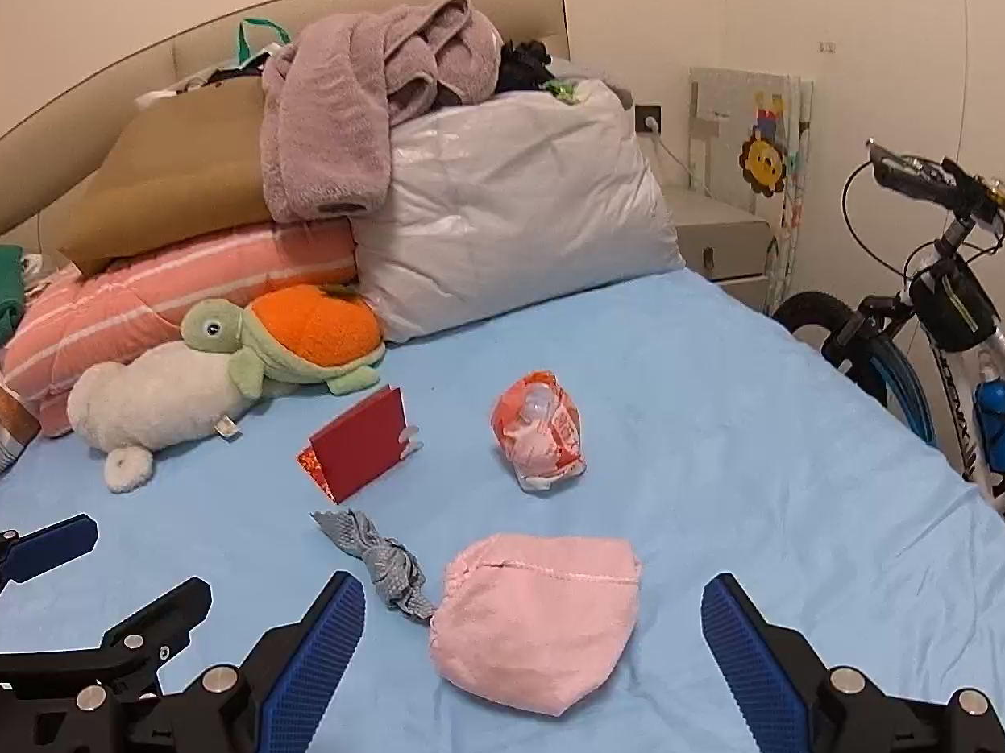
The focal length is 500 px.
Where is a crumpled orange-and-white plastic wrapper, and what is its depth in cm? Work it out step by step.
Location: (540, 434)
Edge pixels: (514, 382), (563, 481)
Apparent size = √((563 - 514)² + (481 - 382)²) = 110 px
Real size ≈ 9.3 cm
Distance = focal length × real size / apparent size = 500 × 9.3 / 110 = 42.3 cm
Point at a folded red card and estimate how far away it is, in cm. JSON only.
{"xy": [365, 451], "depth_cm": 40.9}
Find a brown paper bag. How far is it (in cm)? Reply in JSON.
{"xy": [171, 181], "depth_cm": 44.6}
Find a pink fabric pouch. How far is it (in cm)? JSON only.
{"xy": [541, 623], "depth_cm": 26.4}
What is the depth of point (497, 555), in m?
0.286
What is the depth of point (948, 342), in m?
0.553
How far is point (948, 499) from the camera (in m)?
0.363
